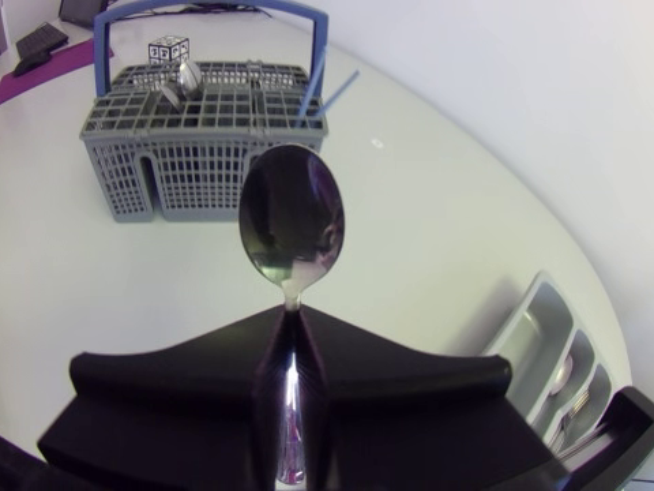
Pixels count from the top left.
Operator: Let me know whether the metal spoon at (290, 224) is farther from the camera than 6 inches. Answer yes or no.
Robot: No
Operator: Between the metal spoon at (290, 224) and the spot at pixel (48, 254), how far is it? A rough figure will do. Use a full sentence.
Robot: Measured in 3D, the distance from the spot at pixel (48, 254) to the metal spoon at (290, 224) is 13 inches.
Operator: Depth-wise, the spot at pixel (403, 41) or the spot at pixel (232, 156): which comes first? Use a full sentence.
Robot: Of the spot at pixel (403, 41) and the spot at pixel (232, 156), the one in front from the camera's view is the spot at pixel (232, 156).
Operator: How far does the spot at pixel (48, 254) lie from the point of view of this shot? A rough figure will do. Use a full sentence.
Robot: Measured from the camera, the spot at pixel (48, 254) is 9 inches away.
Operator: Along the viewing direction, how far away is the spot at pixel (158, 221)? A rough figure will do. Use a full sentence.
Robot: Looking through the camera, the spot at pixel (158, 221) is about 12 inches away.
